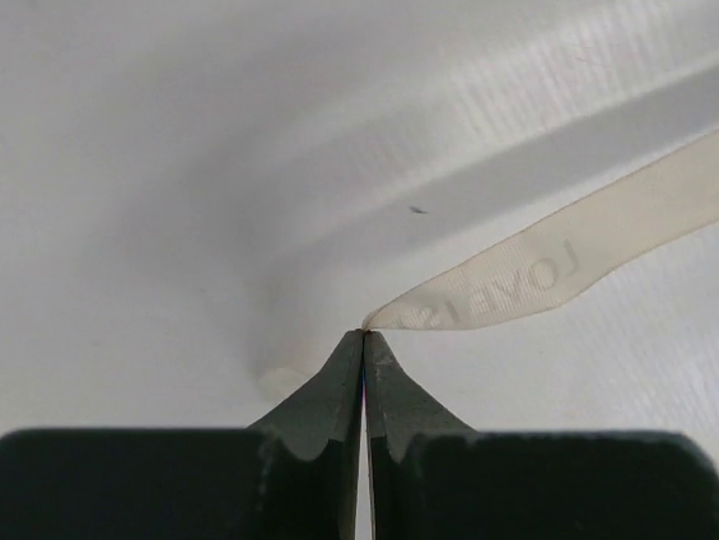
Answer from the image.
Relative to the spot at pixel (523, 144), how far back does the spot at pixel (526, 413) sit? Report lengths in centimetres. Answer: About 4.0cm
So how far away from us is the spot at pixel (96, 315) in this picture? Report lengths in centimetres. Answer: About 25.4cm
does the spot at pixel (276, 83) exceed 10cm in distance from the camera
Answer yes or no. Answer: Yes
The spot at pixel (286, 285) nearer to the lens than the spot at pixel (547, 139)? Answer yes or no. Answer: No
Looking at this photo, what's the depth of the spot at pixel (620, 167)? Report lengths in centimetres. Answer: About 20.7cm
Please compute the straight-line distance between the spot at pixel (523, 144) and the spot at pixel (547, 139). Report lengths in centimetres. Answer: About 1.0cm
